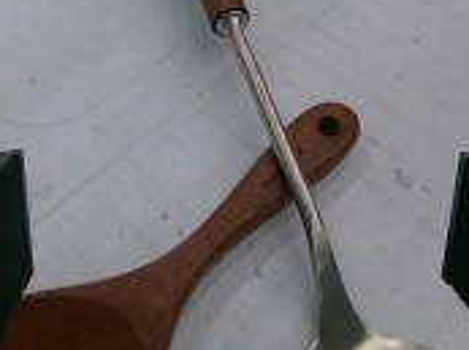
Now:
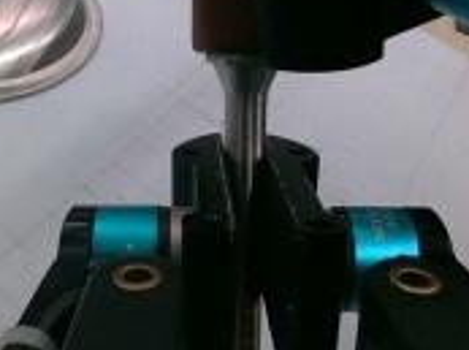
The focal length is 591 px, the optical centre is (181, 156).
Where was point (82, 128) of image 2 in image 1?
out of view
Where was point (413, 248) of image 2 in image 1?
on the gripper
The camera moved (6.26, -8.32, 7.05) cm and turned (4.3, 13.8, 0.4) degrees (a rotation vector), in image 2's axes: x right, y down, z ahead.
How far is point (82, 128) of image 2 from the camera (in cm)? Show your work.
In image 1: out of view, so can't triangulate
Depth ≈ 27.6 cm
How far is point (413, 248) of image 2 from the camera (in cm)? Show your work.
In image 1: it moves with the camera, so can't triangulate
Depth ≈ 7.6 cm
